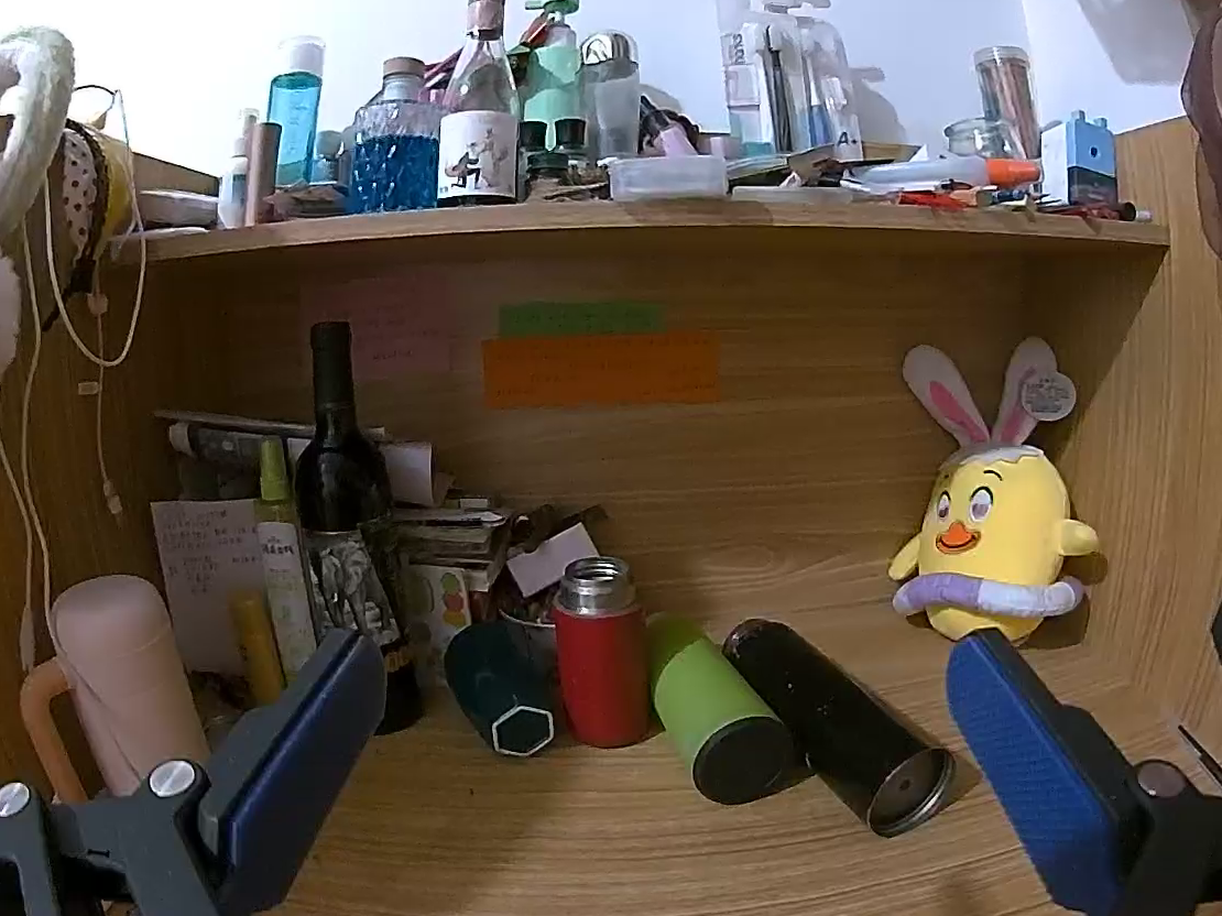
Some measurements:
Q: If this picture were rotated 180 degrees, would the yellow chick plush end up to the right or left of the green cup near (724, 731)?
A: left
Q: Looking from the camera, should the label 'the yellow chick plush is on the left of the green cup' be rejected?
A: yes
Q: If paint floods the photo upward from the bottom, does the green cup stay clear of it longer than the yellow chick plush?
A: no
